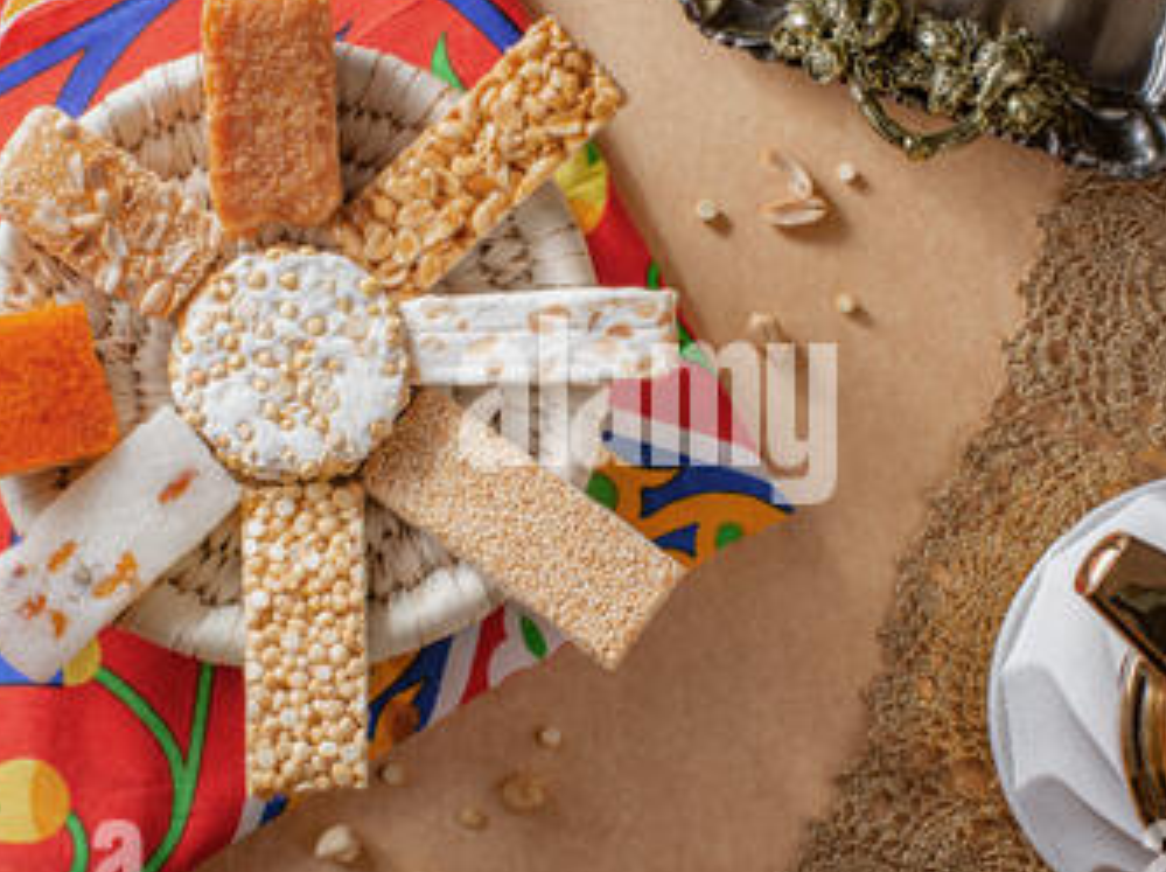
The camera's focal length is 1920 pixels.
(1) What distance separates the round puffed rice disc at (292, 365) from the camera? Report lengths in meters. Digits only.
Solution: 0.631
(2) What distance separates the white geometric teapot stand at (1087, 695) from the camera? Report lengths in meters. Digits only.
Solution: 0.610
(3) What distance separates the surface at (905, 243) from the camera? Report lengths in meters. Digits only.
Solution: 0.740
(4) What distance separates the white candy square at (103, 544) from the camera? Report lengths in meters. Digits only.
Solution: 0.623
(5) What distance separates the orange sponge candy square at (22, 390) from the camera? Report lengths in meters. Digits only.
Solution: 0.606
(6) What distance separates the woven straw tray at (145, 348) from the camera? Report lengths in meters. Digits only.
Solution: 0.640
